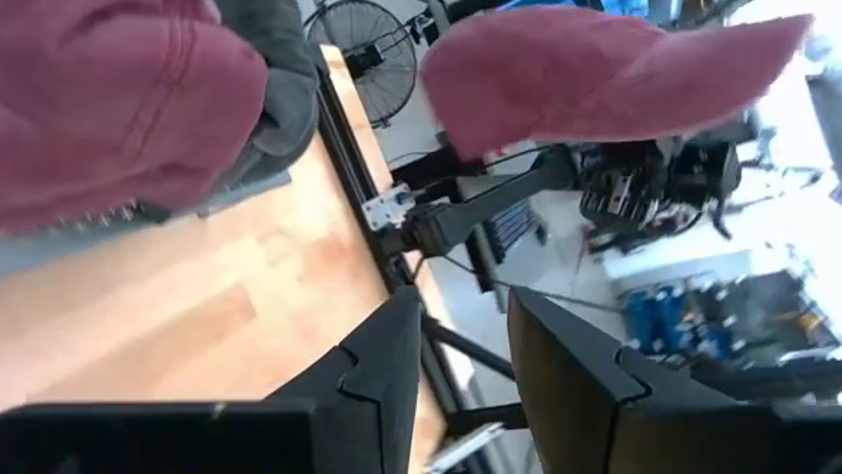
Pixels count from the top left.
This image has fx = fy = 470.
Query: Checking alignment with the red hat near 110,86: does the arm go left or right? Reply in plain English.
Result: In this image, the red hat near 110,86 sits on the gripper's left.
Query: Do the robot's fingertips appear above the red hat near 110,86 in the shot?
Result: No.
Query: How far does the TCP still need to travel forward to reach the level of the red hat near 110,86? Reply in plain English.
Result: Along where the gripper points, the separation between its tips and the red hat near 110,86 is 5.0 inches.
